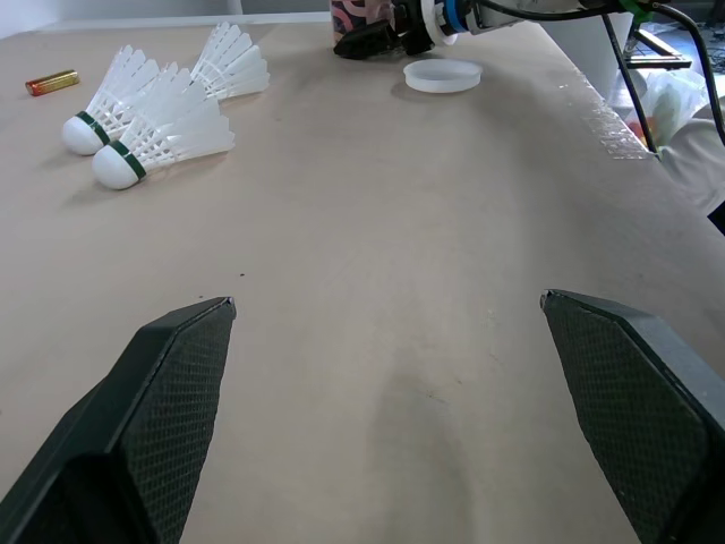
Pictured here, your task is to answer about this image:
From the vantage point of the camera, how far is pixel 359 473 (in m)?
0.13

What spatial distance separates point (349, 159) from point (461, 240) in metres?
0.11

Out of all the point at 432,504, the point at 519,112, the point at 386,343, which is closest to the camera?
the point at 432,504

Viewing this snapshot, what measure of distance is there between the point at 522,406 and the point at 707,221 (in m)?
0.15

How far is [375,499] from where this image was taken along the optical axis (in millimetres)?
121

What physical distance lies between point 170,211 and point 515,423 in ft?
0.69

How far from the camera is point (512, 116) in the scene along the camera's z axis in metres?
0.32

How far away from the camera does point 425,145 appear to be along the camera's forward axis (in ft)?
0.96

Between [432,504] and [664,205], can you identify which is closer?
[432,504]

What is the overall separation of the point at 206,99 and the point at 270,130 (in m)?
0.06

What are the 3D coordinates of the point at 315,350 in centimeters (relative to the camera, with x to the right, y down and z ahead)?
(-1.8, 2.9, 16.3)

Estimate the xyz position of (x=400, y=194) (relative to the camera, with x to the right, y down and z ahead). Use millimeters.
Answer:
(19, -42, 246)

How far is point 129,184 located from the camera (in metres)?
0.26

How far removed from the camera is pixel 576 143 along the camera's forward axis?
0.28 m

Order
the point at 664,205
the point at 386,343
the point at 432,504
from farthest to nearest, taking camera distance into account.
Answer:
the point at 664,205 > the point at 386,343 > the point at 432,504

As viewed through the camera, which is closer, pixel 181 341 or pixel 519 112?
pixel 181 341

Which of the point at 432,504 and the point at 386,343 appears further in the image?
the point at 386,343

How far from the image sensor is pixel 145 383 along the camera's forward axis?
0.06m

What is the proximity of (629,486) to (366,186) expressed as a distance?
20.6 cm

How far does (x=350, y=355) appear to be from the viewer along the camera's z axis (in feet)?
0.53

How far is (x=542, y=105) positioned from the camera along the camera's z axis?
13.24 inches

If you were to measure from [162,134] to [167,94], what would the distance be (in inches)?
1.05

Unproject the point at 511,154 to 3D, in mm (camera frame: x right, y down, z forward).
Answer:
(91, -72, 277)
